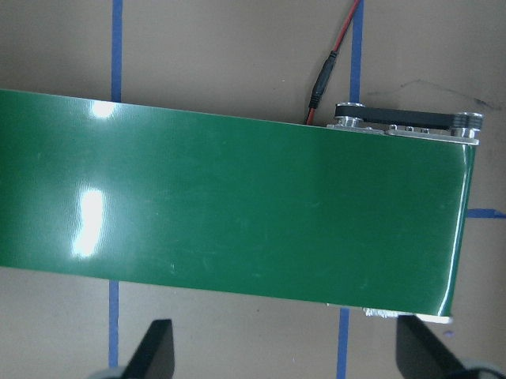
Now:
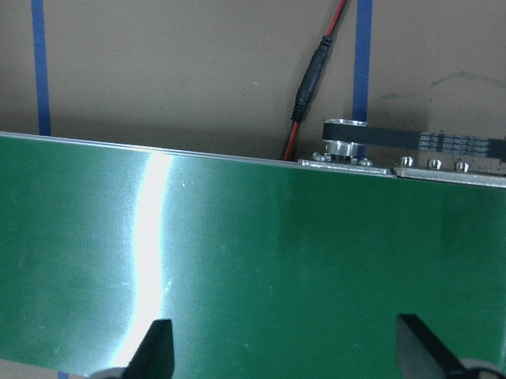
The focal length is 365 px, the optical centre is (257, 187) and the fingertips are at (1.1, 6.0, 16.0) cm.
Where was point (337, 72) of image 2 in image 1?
[339, 76]
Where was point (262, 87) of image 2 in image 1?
[287, 83]
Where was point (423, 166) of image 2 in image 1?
[403, 129]
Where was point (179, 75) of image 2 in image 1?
[226, 72]
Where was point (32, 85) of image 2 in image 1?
[108, 73]
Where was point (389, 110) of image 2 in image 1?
[373, 103]
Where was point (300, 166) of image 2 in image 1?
[327, 128]
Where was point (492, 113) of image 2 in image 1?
[437, 106]
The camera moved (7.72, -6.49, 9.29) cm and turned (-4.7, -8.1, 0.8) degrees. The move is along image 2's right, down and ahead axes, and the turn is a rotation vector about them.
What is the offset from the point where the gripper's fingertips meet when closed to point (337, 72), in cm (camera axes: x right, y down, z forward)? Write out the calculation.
Same point in image 1: (339, 76)
Lens distortion: small
Corrected for the turn = (339, 76) rotated by (4.7, 8.1, -0.8) degrees = (397, 35)
Disparity in x = 397 − 337 = 60 px
Pixels from centre = 397 − 257 = 140 px
Depth = (focal length × move right − pixels from centre × move ahead) ÷ disparity = (365 × 7.72 − 140 × 9.29) ÷ 60 = (2817.8 − 1300.6) ÷ 60 = 1517.2 ÷ 60 = 25.3 cm
Right of the camera = (x − centre x) × depth ÷ focal length = (337 − 257) × 25.3 ÷ 365 = 5.5 cm
Down from the camera = (y − centre y) × depth ÷ focal length = (72 − 187) × 25.3 ÷ 365 = -8.0 cm
From the fingertips = (right, down, depth) − fingertips = (5.5, -8.0, 25.3) − (1.1, 6.0, 16.0) = (4.4, -14.0, 9.3) cm
Is that point where the fingertips would close? no
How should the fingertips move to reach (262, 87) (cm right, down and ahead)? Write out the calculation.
Same point in image 1: (287, 83)
Lens distortion: small
Corrected for the turn = (287, 83) rotated by (4.7, 8.1, -0.8) degrees = (340, 46)
Disparity in x = 340 − 262 = 78 px
Pixels from centre = 340 − 257 = 83 px
Depth = (focal length × move right − pixels from centre × move ahead) ÷ disparity = (365 × 7.72 − 83 × 9.29) ÷ 78 = (2817.8 − 771.07) ÷ 78 = 2046.73 ÷ 78 = 26.2 cm
Right of the camera = (x − centre x) × depth ÷ focal length = (262 − 257) × 26.2 ÷ 365 = 0.4 cm
Down from the camera = (y − centre y) × depth ÷ focal length = (87 − 187) × 26.2 ÷ 365 = -7.2 cm
From the fingertips = (right, down, depth) − fingertips = (0.4, -7.2, 26.2) − (1.1, 6.0, 16.0) = (-0.7, -13.2, 10.2) cm
Is that point where the fingertips would close? no
